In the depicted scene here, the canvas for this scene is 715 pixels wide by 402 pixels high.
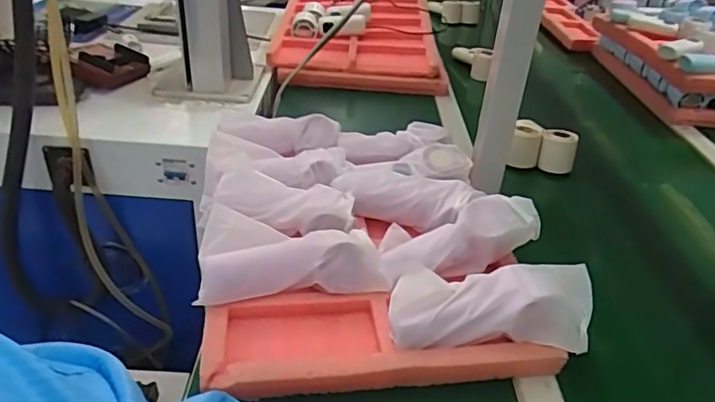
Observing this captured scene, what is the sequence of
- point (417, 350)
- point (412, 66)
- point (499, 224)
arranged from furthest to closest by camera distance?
point (412, 66) > point (499, 224) > point (417, 350)

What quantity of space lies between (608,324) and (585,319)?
11.93 inches

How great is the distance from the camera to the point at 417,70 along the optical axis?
1.064 metres

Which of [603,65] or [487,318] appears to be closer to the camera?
[487,318]

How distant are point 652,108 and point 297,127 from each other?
0.780 metres

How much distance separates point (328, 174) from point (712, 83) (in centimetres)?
78.1

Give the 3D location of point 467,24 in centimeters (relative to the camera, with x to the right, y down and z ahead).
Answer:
(31.2, -49.9, 156.8)

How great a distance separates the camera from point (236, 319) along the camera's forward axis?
0.537m

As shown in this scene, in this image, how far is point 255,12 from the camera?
4.696 ft

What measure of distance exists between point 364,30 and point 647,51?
580 mm

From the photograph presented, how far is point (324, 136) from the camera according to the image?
2.480 feet

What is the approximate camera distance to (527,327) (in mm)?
514

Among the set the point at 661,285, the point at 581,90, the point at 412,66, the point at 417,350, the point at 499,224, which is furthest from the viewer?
the point at 581,90

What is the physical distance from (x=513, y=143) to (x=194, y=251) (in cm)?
54.5

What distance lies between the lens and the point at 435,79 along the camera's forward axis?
1078 mm

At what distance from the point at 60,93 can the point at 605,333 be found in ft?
2.775

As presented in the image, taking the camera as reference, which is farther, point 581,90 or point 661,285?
point 581,90

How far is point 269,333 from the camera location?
53.0 centimetres

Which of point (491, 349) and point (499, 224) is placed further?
point (499, 224)

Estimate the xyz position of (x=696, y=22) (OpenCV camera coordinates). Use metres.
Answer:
(0.705, -0.371, 1.150)

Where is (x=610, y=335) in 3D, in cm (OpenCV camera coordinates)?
(35.0, 18.6, 76.5)

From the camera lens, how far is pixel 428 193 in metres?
0.658

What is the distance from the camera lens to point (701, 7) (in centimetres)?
121.0
